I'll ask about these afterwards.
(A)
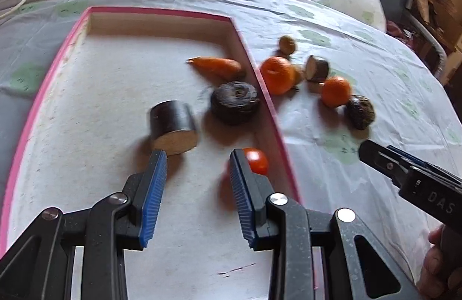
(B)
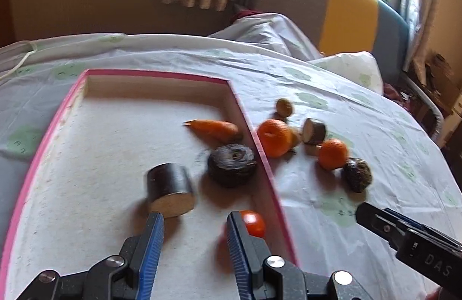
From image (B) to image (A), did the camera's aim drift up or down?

down

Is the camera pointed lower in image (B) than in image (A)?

no

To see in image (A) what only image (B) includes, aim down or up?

up

